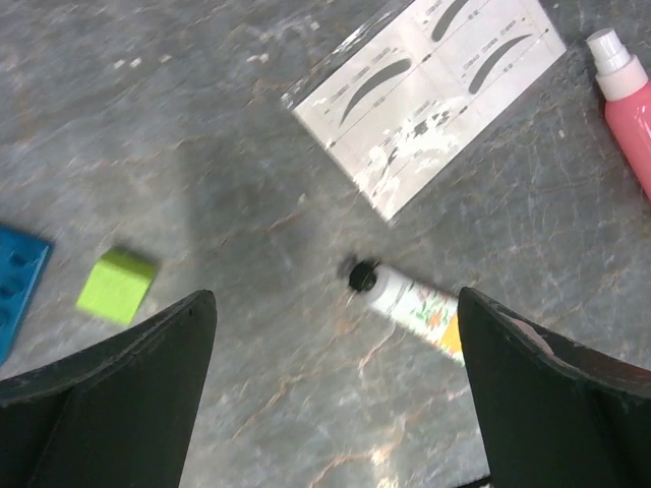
**Question:** Check whether the width of the green brick at (122,273) is under 0.05 m.
**Answer:** yes

**Question:** In this image, which is closer: the pink spray tube or the green brick at (122,273)? Use a full sentence.
**Answer:** Of the pink spray tube and the green brick at (122,273), the one in front from the camera's view is the green brick.

